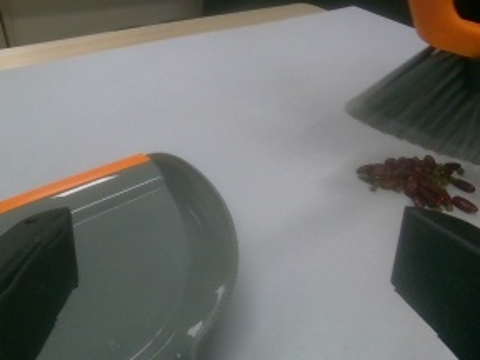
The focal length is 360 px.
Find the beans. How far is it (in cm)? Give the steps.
Position in the image: (420, 180)
Edges: (358, 175), (474, 186)
Span in the image = √((474 − 358)² + (186 − 175)²) = 117 px
Actual span ≈ 9.0 cm
Distance = focal length × actual span ÷ span in the image = 360 × 9.0 ÷ 117 = 27.7 cm
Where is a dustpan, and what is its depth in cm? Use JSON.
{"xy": [162, 250], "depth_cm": 20.2}
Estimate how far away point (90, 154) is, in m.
0.26
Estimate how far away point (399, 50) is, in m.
0.48
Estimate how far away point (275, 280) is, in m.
0.20
